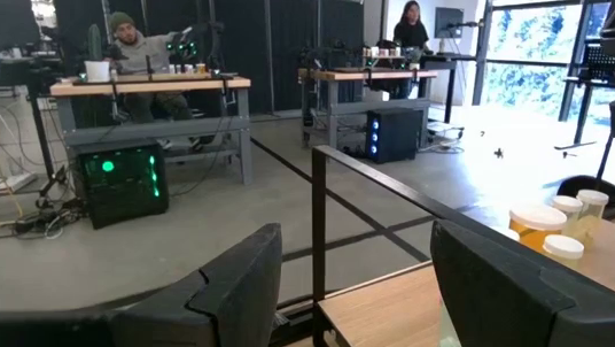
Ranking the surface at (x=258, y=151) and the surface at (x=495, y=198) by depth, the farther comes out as the surface at (x=258, y=151).
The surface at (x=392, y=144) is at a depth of 3.2 metres.
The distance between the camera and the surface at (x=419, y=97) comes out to 3.5 metres.
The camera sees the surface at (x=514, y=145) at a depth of 3.5 metres.
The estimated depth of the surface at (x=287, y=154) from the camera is 3.6 metres.
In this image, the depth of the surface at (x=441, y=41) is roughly 3.5 metres.
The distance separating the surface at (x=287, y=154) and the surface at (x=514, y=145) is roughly 2.2 metres.
